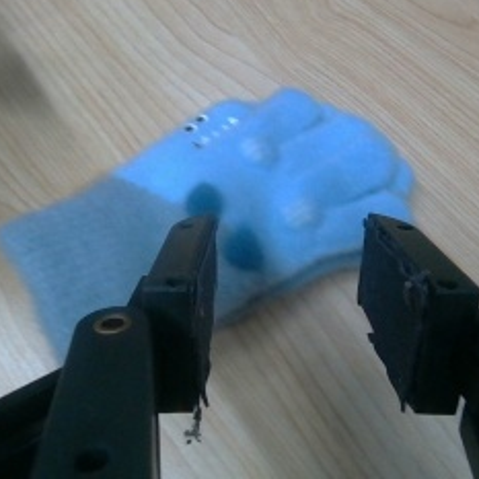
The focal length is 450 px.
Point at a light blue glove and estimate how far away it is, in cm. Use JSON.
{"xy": [278, 165], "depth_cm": 16.6}
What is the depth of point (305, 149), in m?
0.168
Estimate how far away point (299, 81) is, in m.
0.199
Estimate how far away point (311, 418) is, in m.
0.144
